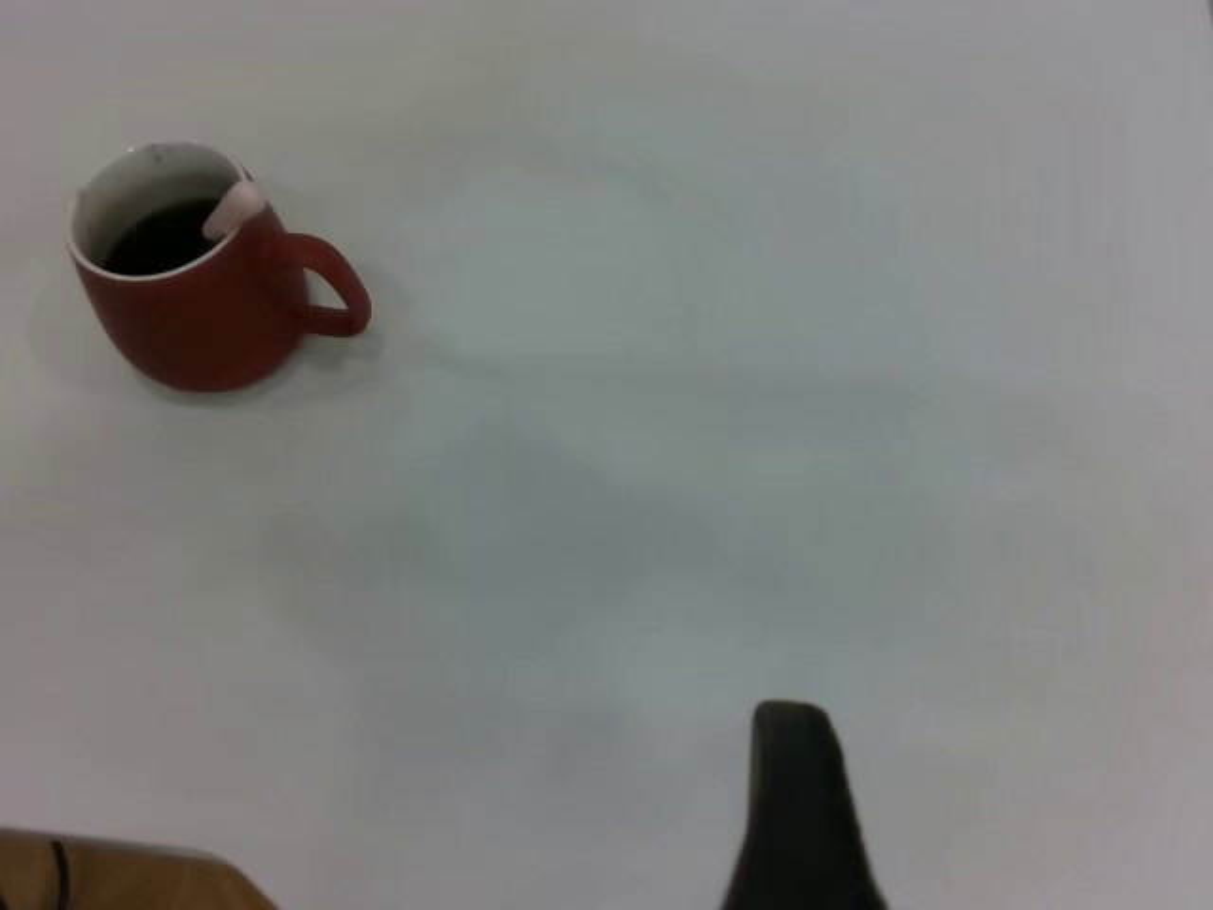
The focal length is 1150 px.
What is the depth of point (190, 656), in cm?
50.2
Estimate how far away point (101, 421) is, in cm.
56.0
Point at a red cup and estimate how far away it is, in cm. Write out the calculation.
Location: (213, 323)
Opposite edges: (95, 312), (280, 225)
Span in the image = sqrt((280 - 95)^2 + (312 - 225)^2) = 204 px
True span: about 9.0 cm
Depth = focal length * true span / span in the image = 1150 * 9.0 / 204 = 50.7 cm
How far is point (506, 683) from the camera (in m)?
0.494
